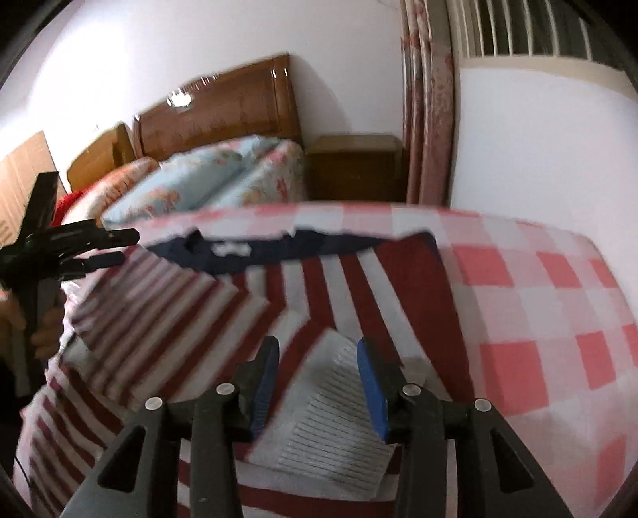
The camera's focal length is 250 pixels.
**Question:** What distance is the point at (x=165, y=123) from the camera at? Measure in mm. No need to be exact. Spell it out.
**Answer:** One thousand three hundred seventy-seven millimetres.

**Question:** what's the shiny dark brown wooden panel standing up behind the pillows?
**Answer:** it's the headboard of a bed.

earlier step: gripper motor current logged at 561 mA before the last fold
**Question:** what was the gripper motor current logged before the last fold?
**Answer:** it was logged at 561 mA.

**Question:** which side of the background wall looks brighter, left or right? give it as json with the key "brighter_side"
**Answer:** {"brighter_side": "left"}

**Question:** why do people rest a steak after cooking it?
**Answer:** so it keeps more of its juices

**Question:** Could you estimate how far the striped sweater at (x=319, y=287) is from the camera? Measure in mm. No need to be exact. Spell it out.
**Answer:** One hundred eighty-two millimetres.

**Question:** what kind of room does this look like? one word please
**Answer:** bedroom

**Question:** Please compute the straight-line distance between the point at (x=448, y=418) and the striped sweater at (x=319, y=287). Measure in mm. No need to be exact. Spell it out.
**Answer:** One hundred thirty-two millimetres.

